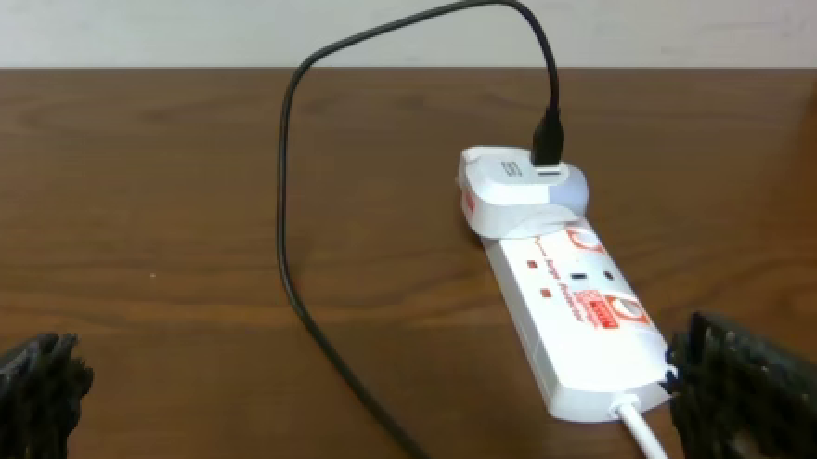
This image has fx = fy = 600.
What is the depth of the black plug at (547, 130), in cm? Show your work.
Actual span ≈ 3.3 cm
Edge pixels: (547, 110), (547, 166)
Span in pixels = 166 − 110 = 56 px
Distance from the camera = focal length × actual span / span in pixels = 600 × 3.3 / 56 = 35.4 cm
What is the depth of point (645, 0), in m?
0.604
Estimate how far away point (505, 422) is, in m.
0.270
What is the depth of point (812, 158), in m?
0.485
